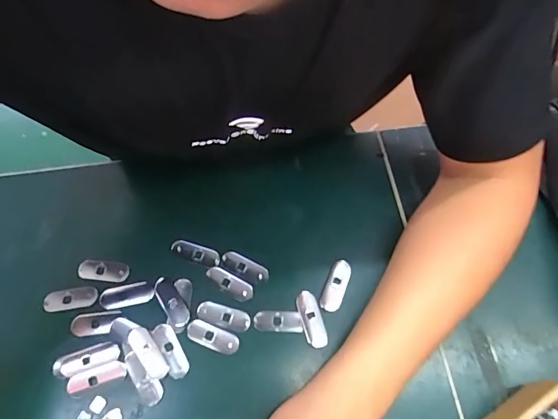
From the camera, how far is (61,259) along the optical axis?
418mm

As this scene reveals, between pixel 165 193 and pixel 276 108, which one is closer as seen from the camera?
pixel 276 108

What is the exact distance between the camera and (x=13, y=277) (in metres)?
0.402

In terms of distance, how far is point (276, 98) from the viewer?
0.299 meters

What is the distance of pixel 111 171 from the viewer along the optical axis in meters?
0.443

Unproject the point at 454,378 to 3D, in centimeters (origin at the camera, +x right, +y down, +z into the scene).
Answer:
(15.6, 15.0, 35.4)

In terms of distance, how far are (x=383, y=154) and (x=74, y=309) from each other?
14.15 inches

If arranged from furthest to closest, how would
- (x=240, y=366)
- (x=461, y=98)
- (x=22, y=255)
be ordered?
1. (x=22, y=255)
2. (x=240, y=366)
3. (x=461, y=98)

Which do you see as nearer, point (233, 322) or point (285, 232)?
point (233, 322)

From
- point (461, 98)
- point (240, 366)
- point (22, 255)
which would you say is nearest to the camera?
point (461, 98)

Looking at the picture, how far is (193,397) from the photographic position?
13.75 inches

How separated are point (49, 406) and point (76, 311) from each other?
8.3 centimetres

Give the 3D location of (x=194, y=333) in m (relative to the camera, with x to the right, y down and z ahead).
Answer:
(-0.079, 0.116, 0.372)

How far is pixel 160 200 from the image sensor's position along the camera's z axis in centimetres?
44.2

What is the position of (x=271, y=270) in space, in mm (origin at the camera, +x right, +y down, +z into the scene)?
(-8, 61, 396)

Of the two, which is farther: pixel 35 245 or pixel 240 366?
pixel 35 245

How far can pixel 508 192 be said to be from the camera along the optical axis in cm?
33.7

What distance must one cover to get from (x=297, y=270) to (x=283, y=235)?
0.041m

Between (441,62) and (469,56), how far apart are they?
0.019 meters

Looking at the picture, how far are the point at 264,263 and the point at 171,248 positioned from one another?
0.097m

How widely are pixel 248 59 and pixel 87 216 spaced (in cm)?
28.1

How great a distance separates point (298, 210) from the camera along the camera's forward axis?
427 millimetres

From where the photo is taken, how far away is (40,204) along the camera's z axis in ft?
1.391
